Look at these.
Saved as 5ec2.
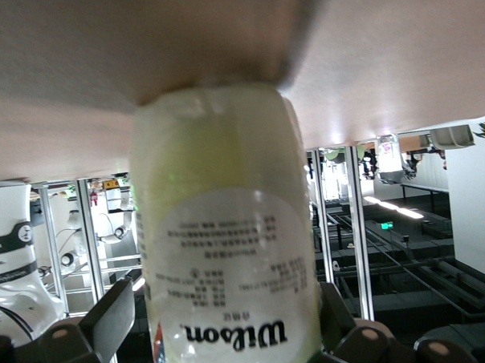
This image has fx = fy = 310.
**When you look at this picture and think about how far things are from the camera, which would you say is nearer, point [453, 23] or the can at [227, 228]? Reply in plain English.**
Closer: point [453, 23]

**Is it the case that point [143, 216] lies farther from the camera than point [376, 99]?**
No.

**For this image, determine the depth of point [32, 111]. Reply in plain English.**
Depth: 106 mm.

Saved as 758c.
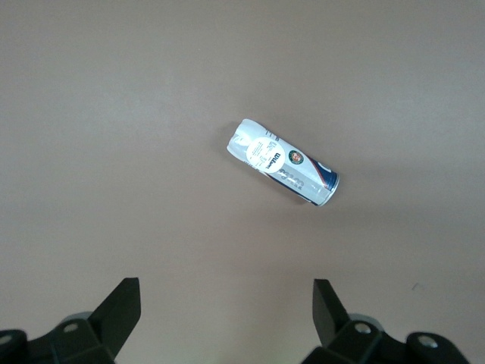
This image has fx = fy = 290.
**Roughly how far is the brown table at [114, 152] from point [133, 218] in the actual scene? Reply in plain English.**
Approximately 144 mm.

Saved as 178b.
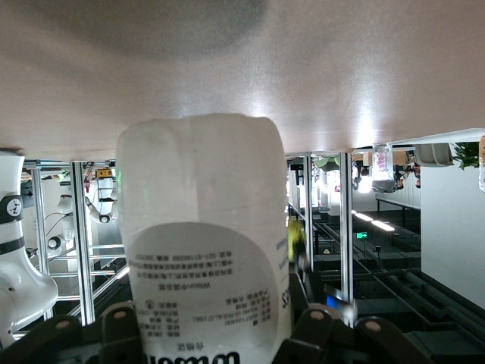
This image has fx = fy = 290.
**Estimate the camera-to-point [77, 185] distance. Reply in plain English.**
Roughly 1271 mm.

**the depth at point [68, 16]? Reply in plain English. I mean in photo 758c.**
Approximately 554 mm.

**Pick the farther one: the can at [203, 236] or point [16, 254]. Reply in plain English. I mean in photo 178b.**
Point [16, 254] sits farther back.

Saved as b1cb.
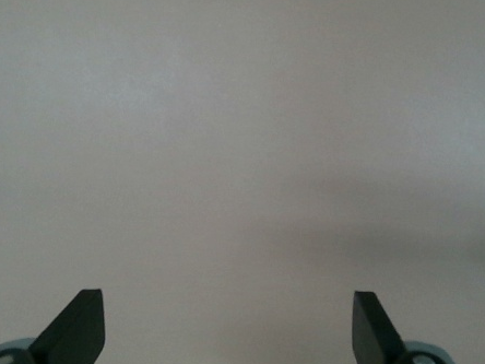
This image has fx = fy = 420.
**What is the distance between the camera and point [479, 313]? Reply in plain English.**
Roughly 639 mm.

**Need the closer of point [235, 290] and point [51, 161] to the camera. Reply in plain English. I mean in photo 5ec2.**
Going with point [235, 290].

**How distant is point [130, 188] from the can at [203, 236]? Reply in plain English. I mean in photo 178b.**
Close to 30 mm.

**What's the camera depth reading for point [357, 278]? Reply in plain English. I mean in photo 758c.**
647 mm or so.

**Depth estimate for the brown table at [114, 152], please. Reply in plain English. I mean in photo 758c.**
That's 599 mm.

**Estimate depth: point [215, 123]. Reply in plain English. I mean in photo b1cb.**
About 619 mm from the camera.

